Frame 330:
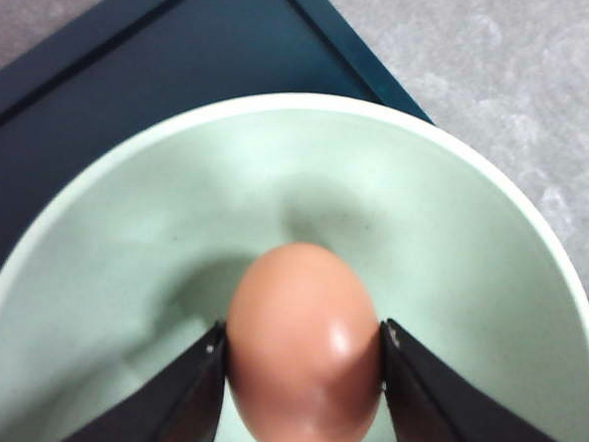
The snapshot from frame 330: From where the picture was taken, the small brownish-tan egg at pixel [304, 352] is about 107 mm away.
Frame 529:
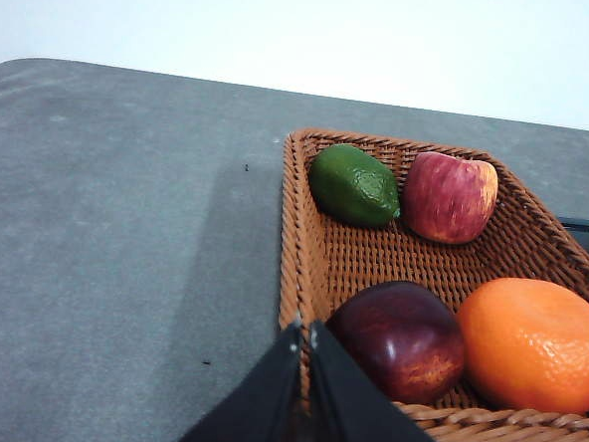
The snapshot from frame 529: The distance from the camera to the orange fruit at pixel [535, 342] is 208 mm.
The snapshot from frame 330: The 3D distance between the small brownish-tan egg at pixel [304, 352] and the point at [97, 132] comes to 100 mm.
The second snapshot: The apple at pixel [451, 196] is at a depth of 331 mm.
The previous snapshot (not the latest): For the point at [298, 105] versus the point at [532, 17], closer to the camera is the point at [298, 105].
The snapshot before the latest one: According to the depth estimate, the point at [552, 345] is 109 mm from the camera.
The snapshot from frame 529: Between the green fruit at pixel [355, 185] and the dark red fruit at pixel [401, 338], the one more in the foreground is the dark red fruit.
